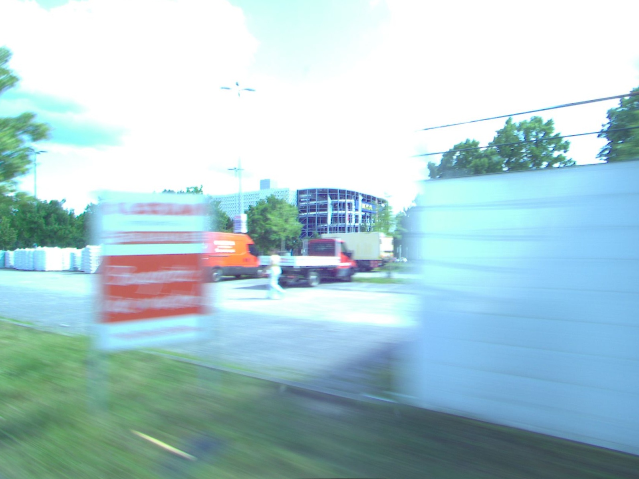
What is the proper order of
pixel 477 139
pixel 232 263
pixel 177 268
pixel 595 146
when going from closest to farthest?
pixel 595 146 < pixel 477 139 < pixel 177 268 < pixel 232 263

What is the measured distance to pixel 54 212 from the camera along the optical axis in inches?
1706

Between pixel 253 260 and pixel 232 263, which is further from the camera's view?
pixel 253 260

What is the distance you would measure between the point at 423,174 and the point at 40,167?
8411mm

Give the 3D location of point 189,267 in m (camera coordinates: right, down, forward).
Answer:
(-1.10, 0.23, 3.39)

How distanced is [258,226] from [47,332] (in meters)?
42.1

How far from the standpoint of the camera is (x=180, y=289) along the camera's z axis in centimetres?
334

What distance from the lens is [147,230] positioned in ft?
10.5

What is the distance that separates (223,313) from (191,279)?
257 inches

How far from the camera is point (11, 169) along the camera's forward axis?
24.1 ft

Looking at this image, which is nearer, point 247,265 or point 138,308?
point 138,308

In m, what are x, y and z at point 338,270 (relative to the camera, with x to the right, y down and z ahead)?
(1.00, 1.53, 19.95)

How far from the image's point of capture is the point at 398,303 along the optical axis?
12106 mm

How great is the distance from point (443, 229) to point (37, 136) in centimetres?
888

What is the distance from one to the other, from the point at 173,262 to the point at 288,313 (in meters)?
6.94

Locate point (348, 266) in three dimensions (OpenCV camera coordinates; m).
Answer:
(1.55, 1.40, 20.63)

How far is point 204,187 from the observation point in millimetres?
77575

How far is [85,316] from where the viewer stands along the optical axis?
8.81m

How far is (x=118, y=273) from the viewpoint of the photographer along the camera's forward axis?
3.12 meters

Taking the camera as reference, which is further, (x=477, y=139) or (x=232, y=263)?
(x=232, y=263)

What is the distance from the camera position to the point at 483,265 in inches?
112

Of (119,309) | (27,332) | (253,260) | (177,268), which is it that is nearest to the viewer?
(119,309)

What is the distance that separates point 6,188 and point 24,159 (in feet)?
1.92
